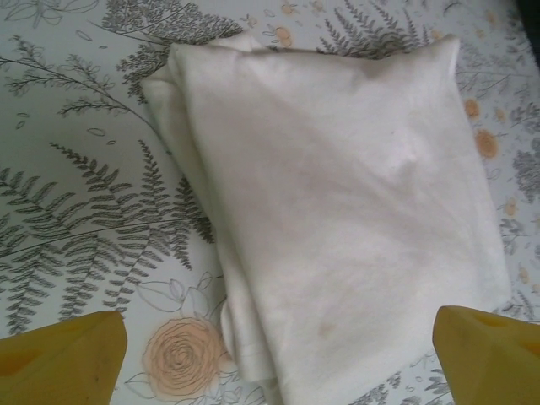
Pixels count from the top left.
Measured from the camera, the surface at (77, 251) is one hundred sixty-two millimetres away.
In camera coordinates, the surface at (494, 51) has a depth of three hundred seventy-three millimetres.
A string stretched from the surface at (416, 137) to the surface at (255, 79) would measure one hundred twenty millimetres.
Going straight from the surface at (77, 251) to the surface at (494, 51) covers four hundred fifty-five millimetres.
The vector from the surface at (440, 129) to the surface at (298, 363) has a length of one hundred ninety-five millimetres.
